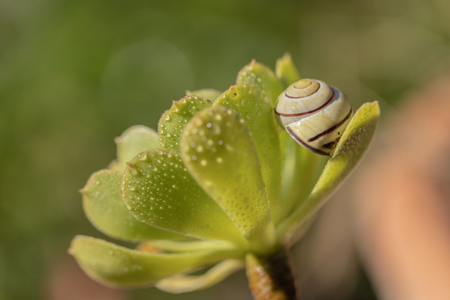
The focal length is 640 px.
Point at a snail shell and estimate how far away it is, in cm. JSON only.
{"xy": [313, 114], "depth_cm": 15.0}
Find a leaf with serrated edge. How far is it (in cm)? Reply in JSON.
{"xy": [136, 262], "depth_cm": 15.3}
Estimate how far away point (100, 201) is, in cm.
15.7
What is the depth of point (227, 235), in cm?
15.4
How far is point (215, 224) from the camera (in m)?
0.151
